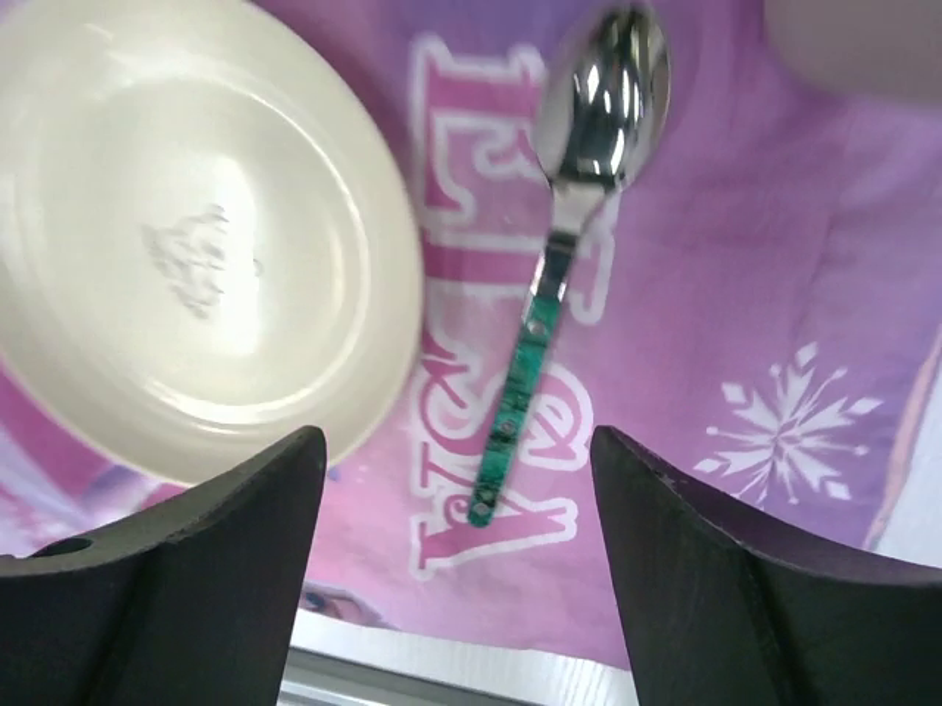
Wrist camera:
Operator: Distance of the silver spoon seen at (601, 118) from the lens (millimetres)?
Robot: 184 millimetres from the camera.
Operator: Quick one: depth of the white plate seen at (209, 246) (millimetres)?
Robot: Approximately 238 millimetres.
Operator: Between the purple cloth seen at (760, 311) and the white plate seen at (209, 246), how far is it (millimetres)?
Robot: I get 218 millimetres.
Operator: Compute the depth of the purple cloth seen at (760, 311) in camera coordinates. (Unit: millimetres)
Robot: It's 210 millimetres away.
